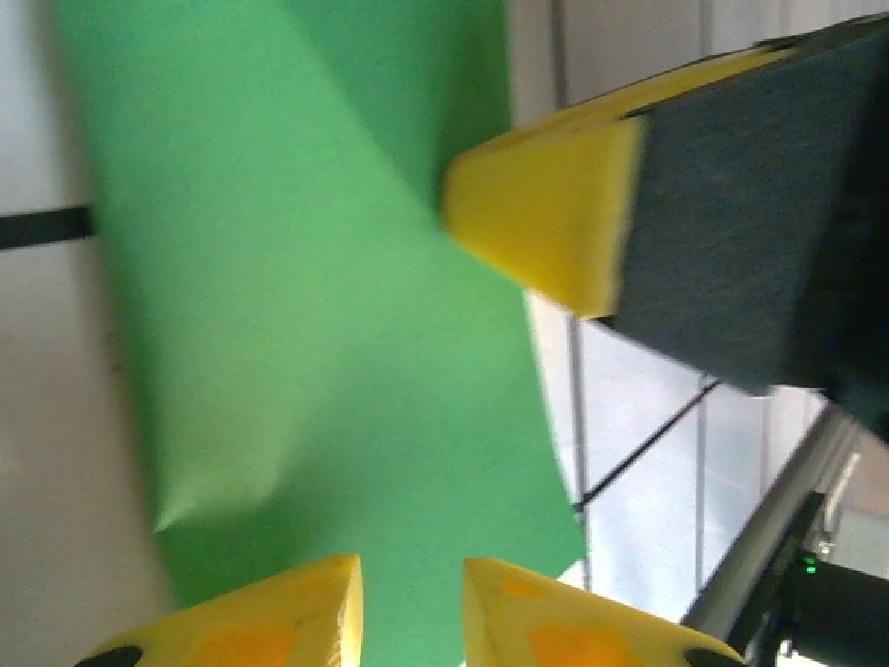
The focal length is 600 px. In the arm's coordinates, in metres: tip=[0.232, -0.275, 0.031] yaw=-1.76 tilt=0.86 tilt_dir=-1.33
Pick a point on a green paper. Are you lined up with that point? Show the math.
Green paper: pixel (334, 378)
Spot straight below the gripper: (315, 541)
Gap right in the image ≈ 0.005 m
Gap up in the image ≈ 0.031 m
Image right, in the arm's axes = (cos(yaw), sin(yaw)) = (cos(-1.76), sin(-1.76)) = (-0.188, -0.982)
Image up, in the arm's axes = (-sin(yaw), cos(yaw)) = (0.982, -0.188)
Move = gap right × image right + gap up × image up = 0.005 × (-0.188, -0.982) + 0.031 × (0.982, -0.188) = (0.030, -0.011) m
Goal = tip + move = (0.232, -0.275) + (0.030, -0.011) = (0.262, -0.286) m
Distance to move = √(0.030² + (-0.011)²) = 0.032 m
Lined up (within 0.02 m)? 0.032 ≥ 0.02, so no
